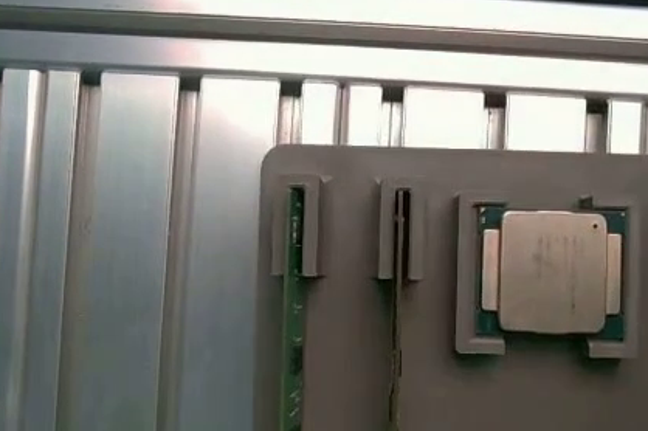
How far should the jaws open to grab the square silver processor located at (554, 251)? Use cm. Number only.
3.8

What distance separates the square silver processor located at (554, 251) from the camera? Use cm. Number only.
21.4

